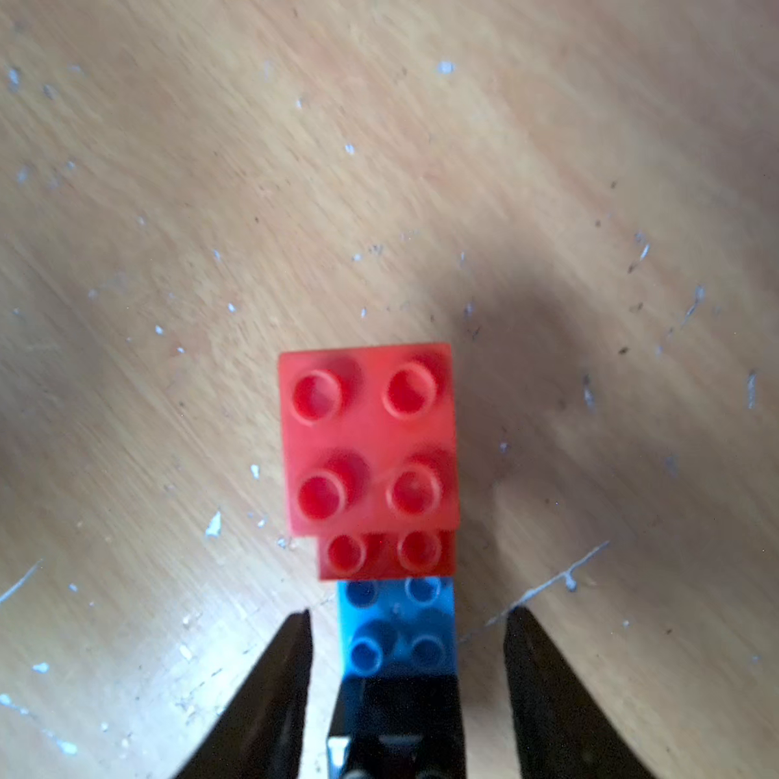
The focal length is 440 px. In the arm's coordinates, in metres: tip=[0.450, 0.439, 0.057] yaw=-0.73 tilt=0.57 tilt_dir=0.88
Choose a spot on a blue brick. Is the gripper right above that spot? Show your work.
Blue brick: pixel (399, 639)
Where the gripper would land: (397, 635)
Gap right in the picture ≈ 0.001 m
Gap up in the picture ≈ -0.001 m
Picture right, in the arm's axes = (cos(yaw), sin(yaw)) = (cos(-0.73), sin(-0.73)) = (0.745, -0.667)
Picture up, in the arm's axes = (-sin(yaw), cos(yaw)) = (0.667, 0.745)
Move = gap right × picture right + gap up × picture up = 0.001 × (0.745, -0.667) + (-0.001) × (0.667, 0.745) = (0.000, -0.001) m
Target = tip + move = (0.450, 0.439) + (0.000, -0.001) = (0.450, 0.438) m
Length of the move = √(0.000² + (-0.001)²) = 0.001 m
Lined up (within 0.02 m)? 0.001 < 0.02, so yes
